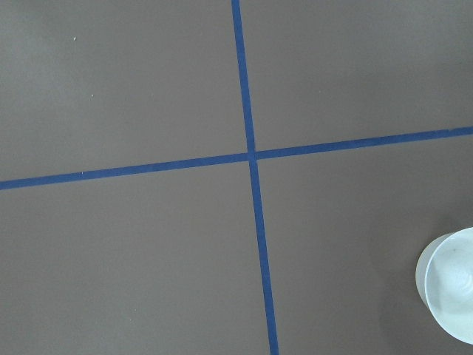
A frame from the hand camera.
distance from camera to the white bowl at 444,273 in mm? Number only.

392

